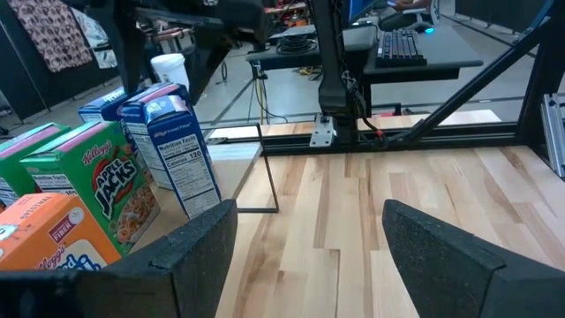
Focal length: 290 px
What distance is the spot at pixel [246, 247] from the camera at? Answer: 47.1 cm.
I need to know which is nearer the camera, the spot at pixel [498, 159] or the spot at pixel [2, 103]. Answer: The spot at pixel [498, 159].
How far does the camera sit from the spot at pixel [58, 94]? Answer: 496.0 cm.
Which has the larger depth value, the spot at pixel [312, 149] or the spot at pixel [551, 238]? Answer: The spot at pixel [312, 149].
How far is the spot at pixel [385, 140] to the spot at pixel [246, 247]? Answer: 38.2 cm.
I need the actual distance from the spot at pixel [498, 159] to the spot at pixel [551, 238], not the on-screen one. Answer: 20.1 cm.
Range to the spot at pixel [385, 140]? Answer: 63.7 cm.
